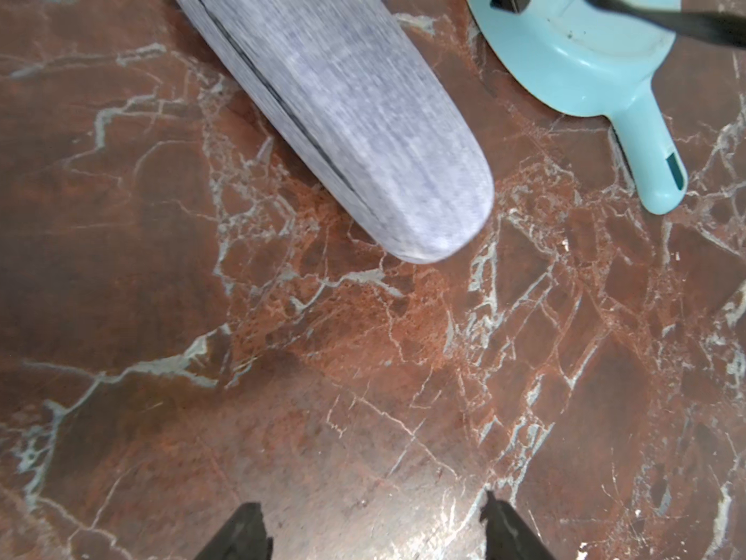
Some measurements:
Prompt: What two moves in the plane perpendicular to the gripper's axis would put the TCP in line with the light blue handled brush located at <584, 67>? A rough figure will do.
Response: right: 11 centimetres, up: 11 centimetres

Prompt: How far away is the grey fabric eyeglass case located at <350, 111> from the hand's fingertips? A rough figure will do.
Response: ~12 centimetres

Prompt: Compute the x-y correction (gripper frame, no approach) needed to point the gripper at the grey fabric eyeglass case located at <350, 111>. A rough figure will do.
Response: left: 1 centimetre; up: 9 centimetres

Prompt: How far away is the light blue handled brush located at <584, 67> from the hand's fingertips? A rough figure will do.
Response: ~23 centimetres

